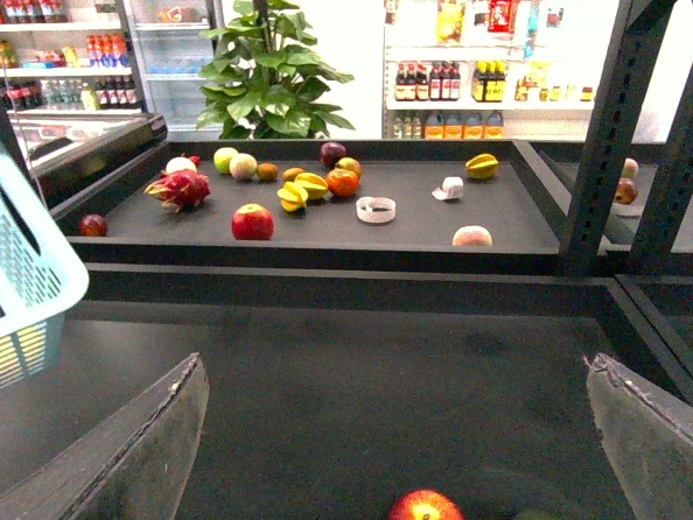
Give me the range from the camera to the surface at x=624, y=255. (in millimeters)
841 millimeters
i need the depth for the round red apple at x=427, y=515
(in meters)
0.436 meters
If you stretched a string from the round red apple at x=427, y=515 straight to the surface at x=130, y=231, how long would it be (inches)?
37.0 inches
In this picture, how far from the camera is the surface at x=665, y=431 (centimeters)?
7.6 centimeters
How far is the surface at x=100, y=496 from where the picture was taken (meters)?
0.064 meters
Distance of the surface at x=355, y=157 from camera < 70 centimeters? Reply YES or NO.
NO
